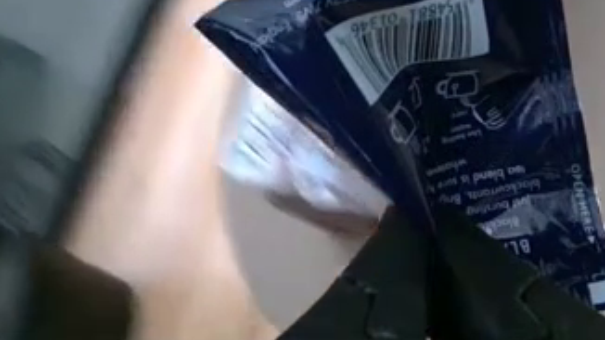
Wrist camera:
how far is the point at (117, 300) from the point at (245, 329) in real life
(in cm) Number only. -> 11.3
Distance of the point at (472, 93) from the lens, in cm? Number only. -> 9.3
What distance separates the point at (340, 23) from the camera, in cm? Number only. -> 8.7
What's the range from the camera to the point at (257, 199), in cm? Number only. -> 40.6
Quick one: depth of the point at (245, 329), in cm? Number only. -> 37.8
